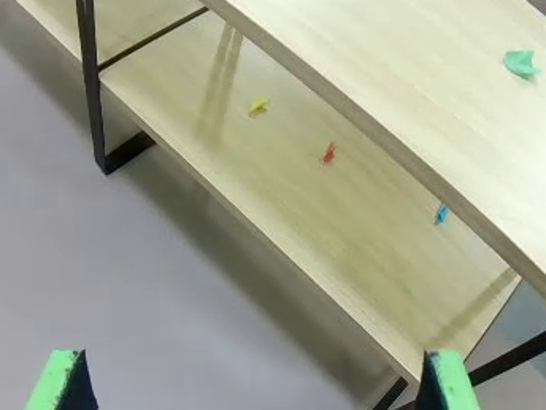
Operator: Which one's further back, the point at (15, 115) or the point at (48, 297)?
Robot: the point at (15, 115)
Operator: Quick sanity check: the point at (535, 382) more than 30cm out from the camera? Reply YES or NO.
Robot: YES
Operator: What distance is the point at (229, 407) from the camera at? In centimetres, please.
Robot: 52.9cm
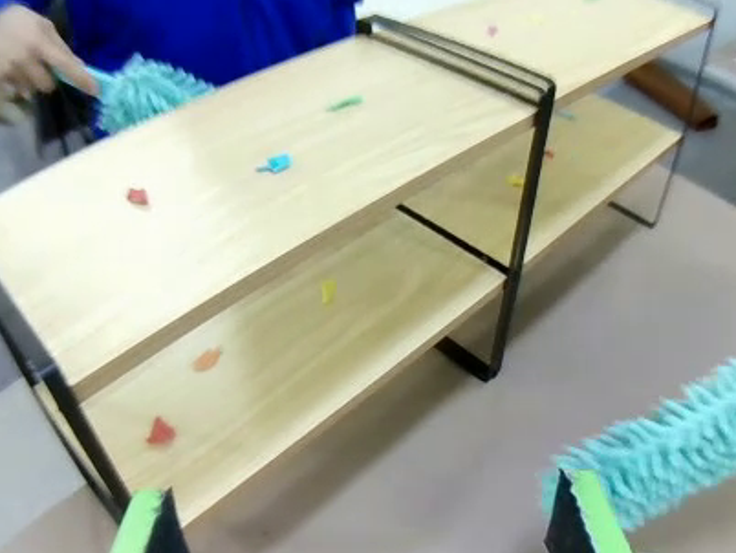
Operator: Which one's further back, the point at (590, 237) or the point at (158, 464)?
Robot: the point at (590, 237)
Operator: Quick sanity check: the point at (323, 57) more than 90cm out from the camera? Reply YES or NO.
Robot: NO
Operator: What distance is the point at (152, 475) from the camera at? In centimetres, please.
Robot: 46.5cm
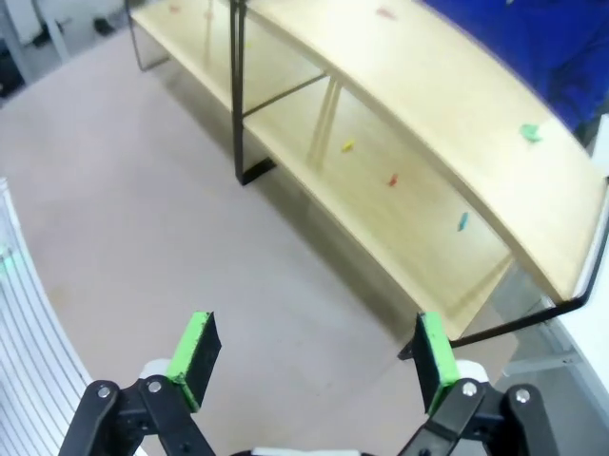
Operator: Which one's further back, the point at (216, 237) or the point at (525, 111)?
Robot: the point at (216, 237)
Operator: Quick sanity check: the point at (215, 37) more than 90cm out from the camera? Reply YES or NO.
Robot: NO
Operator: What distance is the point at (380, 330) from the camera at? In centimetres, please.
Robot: 52.2cm
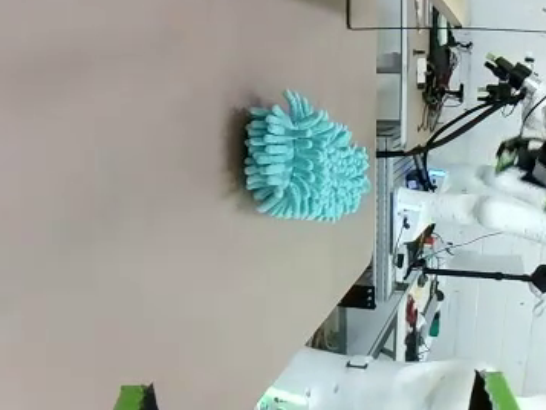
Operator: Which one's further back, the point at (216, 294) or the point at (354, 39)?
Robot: the point at (354, 39)
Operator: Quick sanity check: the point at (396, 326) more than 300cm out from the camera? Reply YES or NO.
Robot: NO
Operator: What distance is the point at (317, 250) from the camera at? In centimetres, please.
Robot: 70.0cm
